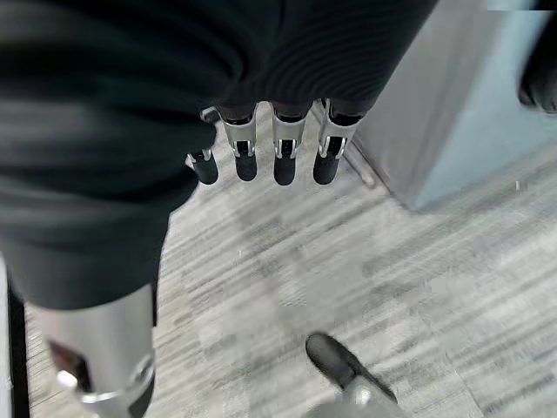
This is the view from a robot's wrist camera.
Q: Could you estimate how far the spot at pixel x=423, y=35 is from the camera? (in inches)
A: Roughly 13 inches from the viewpoint.
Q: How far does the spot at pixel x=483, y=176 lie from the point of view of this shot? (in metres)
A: About 0.56 metres from the camera.
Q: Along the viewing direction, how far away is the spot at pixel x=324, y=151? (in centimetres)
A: 18 centimetres or so.
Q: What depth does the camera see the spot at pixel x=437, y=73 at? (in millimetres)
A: It's 331 millimetres away.
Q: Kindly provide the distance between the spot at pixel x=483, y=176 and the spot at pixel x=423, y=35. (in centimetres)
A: About 38 centimetres, straight-line.
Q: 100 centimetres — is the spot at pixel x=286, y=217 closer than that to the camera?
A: yes
